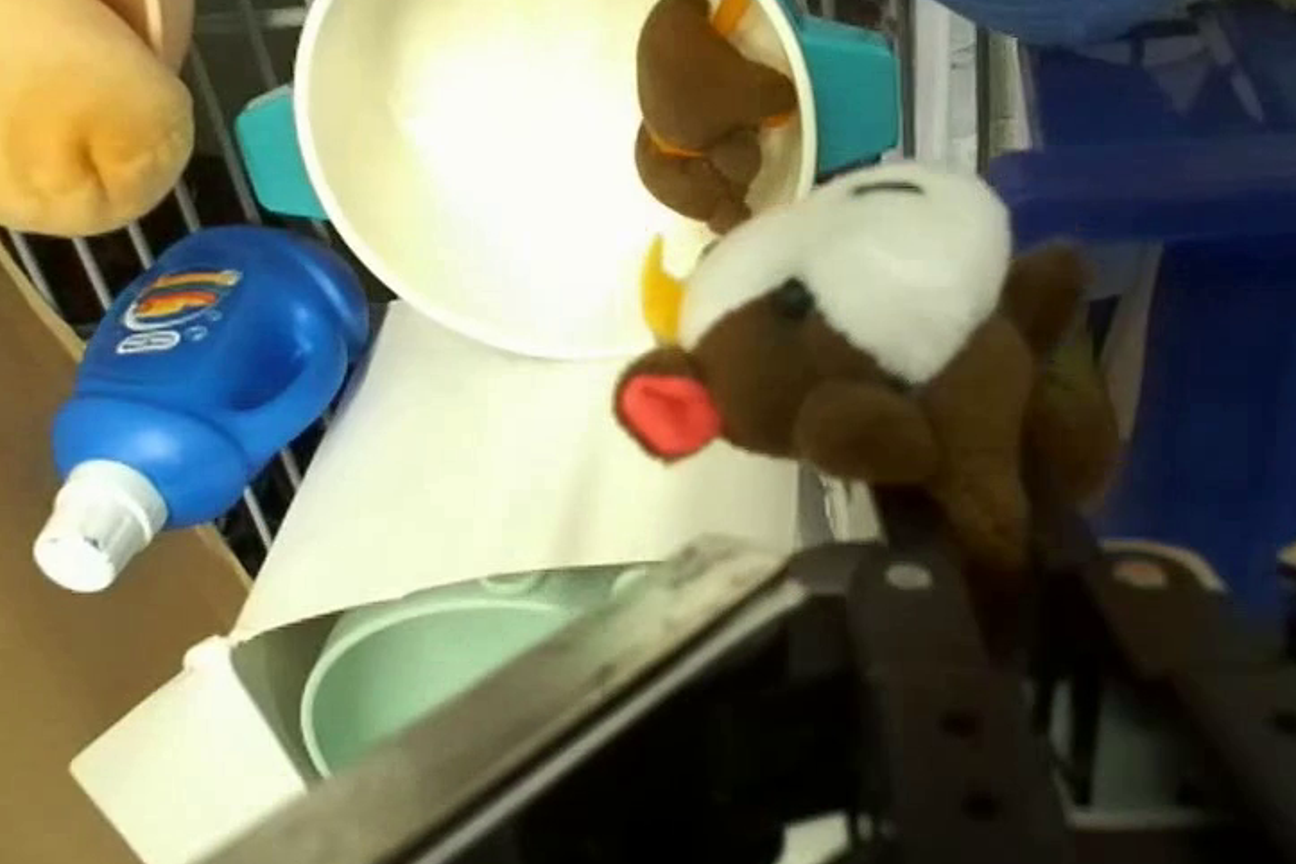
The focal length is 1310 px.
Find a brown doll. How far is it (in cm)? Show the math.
Pixel: (863, 332)
Edges: (692, 274), (1115, 423)
Size in pixels = sqrt((1115 - 692)^2 + (423 - 274)^2) = 448 px
Physical size ≈ 6.0 cm
Distance = focal length * physical size / size in pixels = 1310 * 6.0 / 448 = 17.5 cm
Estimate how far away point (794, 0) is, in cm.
30.5
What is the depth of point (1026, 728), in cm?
9.6
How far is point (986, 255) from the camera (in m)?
0.17
